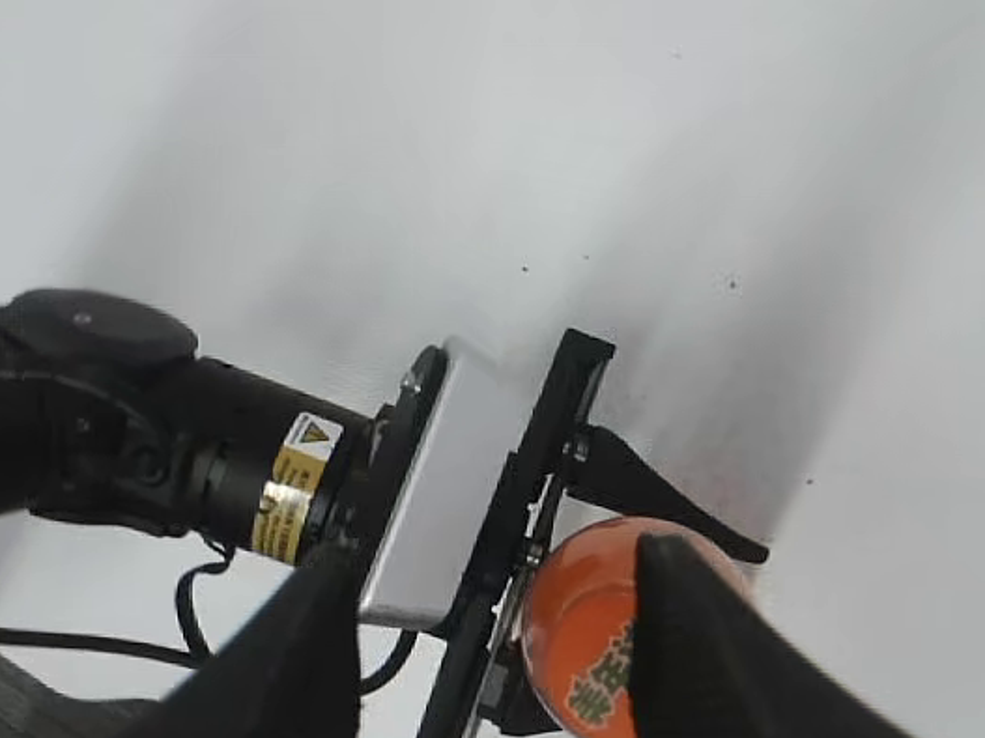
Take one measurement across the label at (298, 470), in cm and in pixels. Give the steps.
Real size ≈ 4.7 cm
Endpoints: (267, 556), (318, 417)
Size in the image = sqrt((318 - 267)^2 + (556 - 417)^2) = 148 px
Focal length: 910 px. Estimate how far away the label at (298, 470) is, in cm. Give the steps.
Depth = focal length * real size / size in the image = 910 * 4.7 / 148 = 28.9 cm
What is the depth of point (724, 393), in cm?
41.1
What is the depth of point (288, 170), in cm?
46.1
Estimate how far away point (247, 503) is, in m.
0.281
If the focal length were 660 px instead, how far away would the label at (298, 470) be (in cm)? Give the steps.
Depth = focal length * real size / size in the image = 660 * 4.7 / 148 = 21.0 cm
